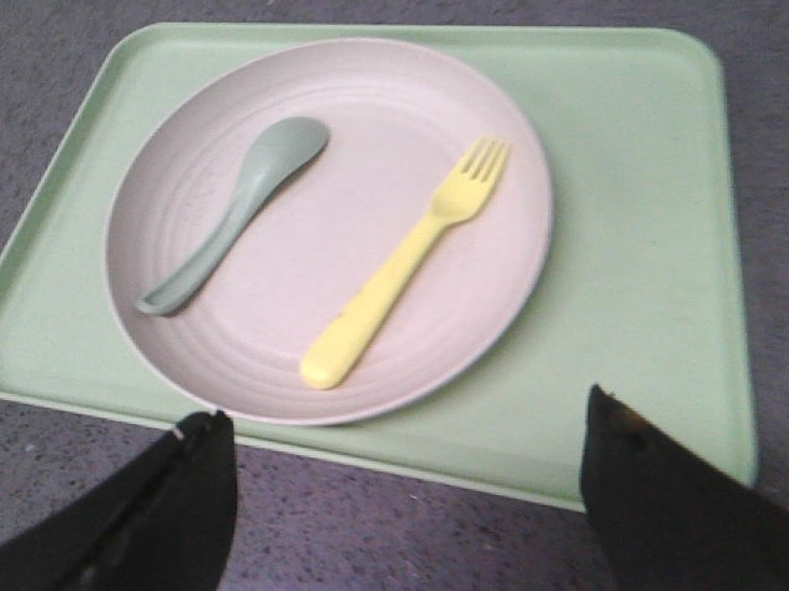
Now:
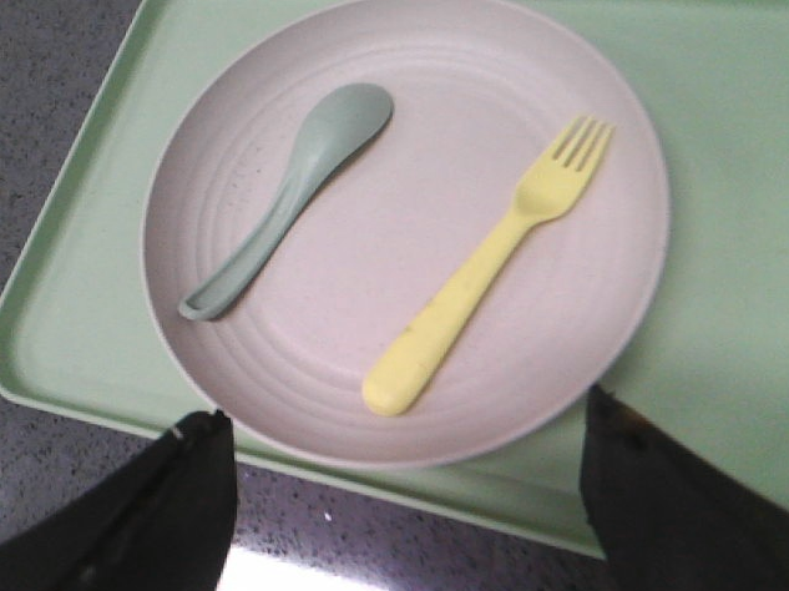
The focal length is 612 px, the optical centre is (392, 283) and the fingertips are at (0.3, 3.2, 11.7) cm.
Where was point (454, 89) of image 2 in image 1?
[380, 119]
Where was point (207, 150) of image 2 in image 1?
[165, 174]
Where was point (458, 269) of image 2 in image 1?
[383, 264]
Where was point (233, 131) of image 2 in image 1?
[189, 158]
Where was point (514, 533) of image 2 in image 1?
[435, 479]
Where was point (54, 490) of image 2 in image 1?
[19, 474]
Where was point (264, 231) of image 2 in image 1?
[215, 240]
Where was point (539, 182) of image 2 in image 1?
[450, 192]
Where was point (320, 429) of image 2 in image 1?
[262, 402]
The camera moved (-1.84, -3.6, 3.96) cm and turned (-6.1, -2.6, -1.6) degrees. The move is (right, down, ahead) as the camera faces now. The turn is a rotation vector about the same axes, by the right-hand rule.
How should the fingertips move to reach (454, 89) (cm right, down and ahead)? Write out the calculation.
In image 1: (380, 119)
Lens distortion: small
Corrected for the turn = (380, 119) rotated by (6.1, 2.6, 1.6) degrees = (414, 47)
Shift in y = 47 - 89 = -42 px
Pixels from centre = 47 - 283 = -236 px
Depth = (focal length * move down - pixels from centre * move ahead) / shift = (612 * (-3.6) - (-236) * 3.96) / (-42) = (-2203.2 - (-934.56)) / (-42) = -1268.64 / (-42) = 30.2 cm
Right of the camera = (x - centre x) * depth / focal length = (454 - 392) * 30.2 / 612 = 3.1 cm
Down from the camera = (y - centre y) * depth / focal length = (89 - 283) * 30.2 / 612 = -9.6 cm
From the fingertips = (right, down, depth) - fingertips = (3.1, -9.6, 30.2) - (0.3, 3.2, 11.7) = (2.8, -12.8, 18.5) cm
Is that point where the fingertips would close? no
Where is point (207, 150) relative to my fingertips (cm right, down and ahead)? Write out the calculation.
In image 1: (165, 174)
Lens distortion: small
Corrected for the turn = (165, 174) rotated by (6.1, 2.6, 1.6) degrees = (195, 101)
Shift in y = 101 - 150 = -49 px
Pixels from centre = 101 - 283 = -182 px
Depth = (focal length * move down - pixels from centre * move ahead) / shift = (612 * (-3.6) - (-182) * 3.96) / (-49) = (-2203.2 - (-720.72)) / (-49) = -1482.48 / (-49) = 30.3 cm
Right of the camera = (x - centre x) * depth / focal length = (207 - 392) * 30.3 / 612 = -9.2 cm
Down from the camera = (y - centre y) * depth / focal length = (150 - 283) * 30.3 / 612 = -6.6 cm
From the fingertips = (right, down, depth) - fingertips = (-9.2, -6.6, 30.3) - (0.3, 3.2, 11.7) = (-9.5, -9.8, 18.6) cm
Is that point where the fingertips would close? no
